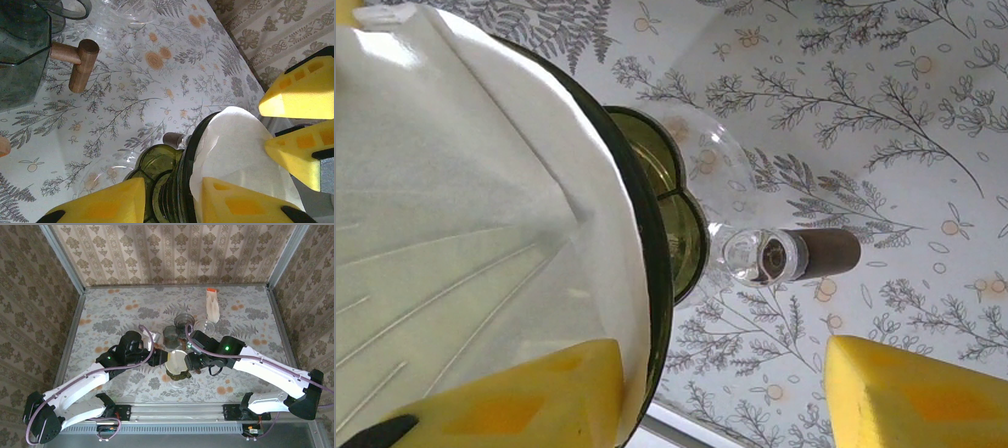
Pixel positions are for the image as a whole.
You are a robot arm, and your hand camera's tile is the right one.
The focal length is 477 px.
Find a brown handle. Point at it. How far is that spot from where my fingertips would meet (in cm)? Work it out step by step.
Where the fingertips would meet: at (724, 360), depth ≈ 9.3 cm
Brown handle: at (812, 251), depth ≈ 18.6 cm
Forward = object depth - fingertip depth = 18.6 - 9.3 = 9.3 cm
Right of the fingertips ≈ 3.6 cm
Down from the fingertips ≈ -0.7 cm
Distance = sqrt(forward^2 + right^2 + down^2) = sqrt(9.3^2 + 3.6^2 + (-0.7)^2) = 10.0 cm
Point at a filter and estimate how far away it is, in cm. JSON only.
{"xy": [446, 203], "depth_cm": 11.9}
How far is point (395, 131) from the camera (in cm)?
9.8
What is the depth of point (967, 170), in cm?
25.5
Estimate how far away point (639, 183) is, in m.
0.085
